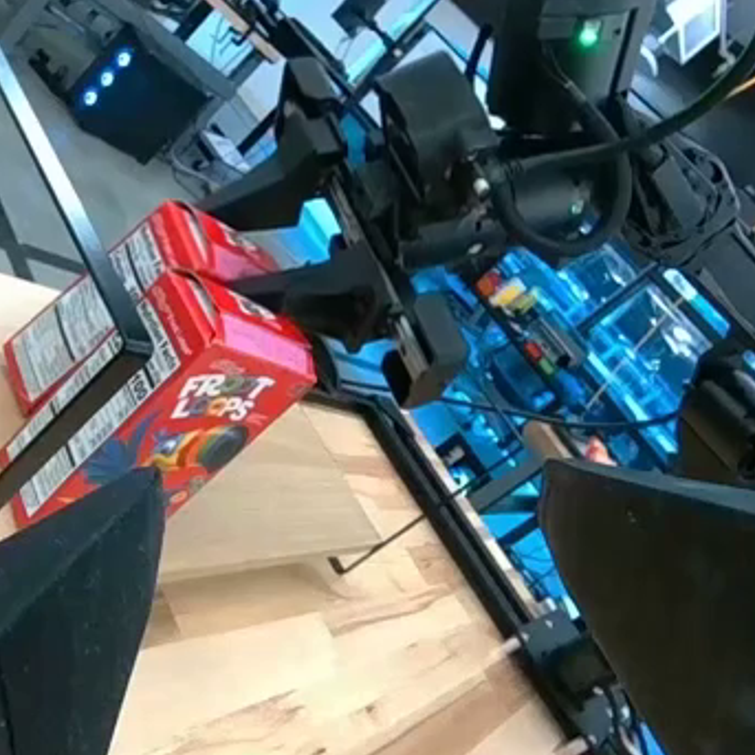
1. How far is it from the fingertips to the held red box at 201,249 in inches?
7.8 inches.
